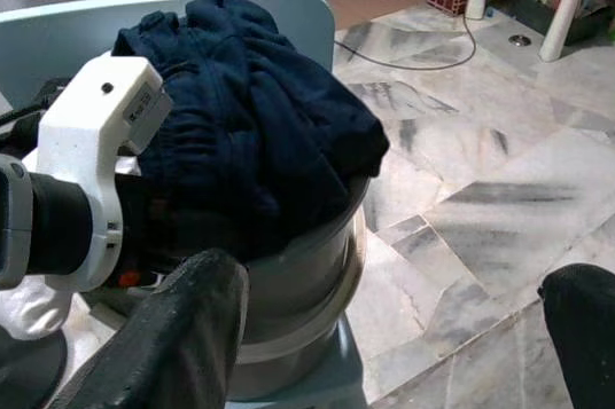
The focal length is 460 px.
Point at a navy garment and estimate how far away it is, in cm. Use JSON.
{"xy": [263, 140], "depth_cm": 32.8}
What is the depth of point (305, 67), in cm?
35.6
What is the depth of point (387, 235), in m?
1.179
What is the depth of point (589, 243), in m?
1.185
